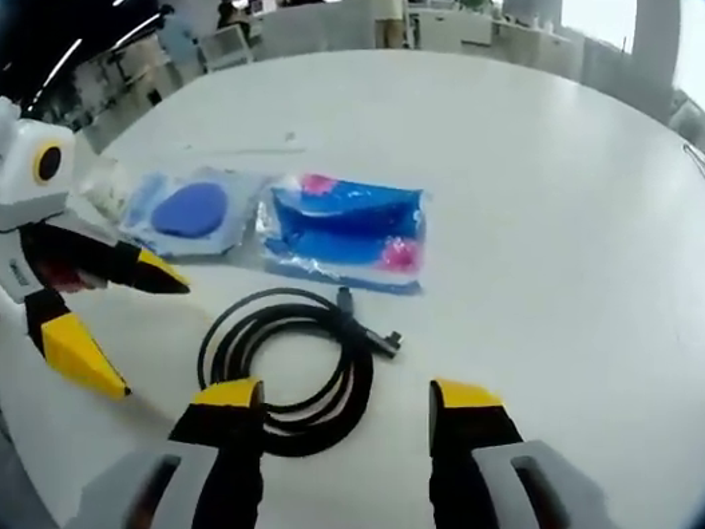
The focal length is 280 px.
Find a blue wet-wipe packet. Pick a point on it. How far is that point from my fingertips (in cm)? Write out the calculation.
Where the fingertips would meet: at (362, 370), depth ≈ 12.8 cm
Blue wet-wipe packet: at (337, 231), depth ≈ 22.8 cm
Forward = object depth - fingertip depth = 22.8 - 12.8 = 10.0 cm
Right of the fingertips ≈ -1.2 cm
Down from the fingertips ≈ -7.5 cm
Distance = √(forward² + right² + down²) = √(10.0² + (-1.2)² + (-7.5)²) = 12.6 cm
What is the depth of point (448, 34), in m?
1.91
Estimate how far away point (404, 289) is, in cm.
20.0
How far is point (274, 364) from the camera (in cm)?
17.9
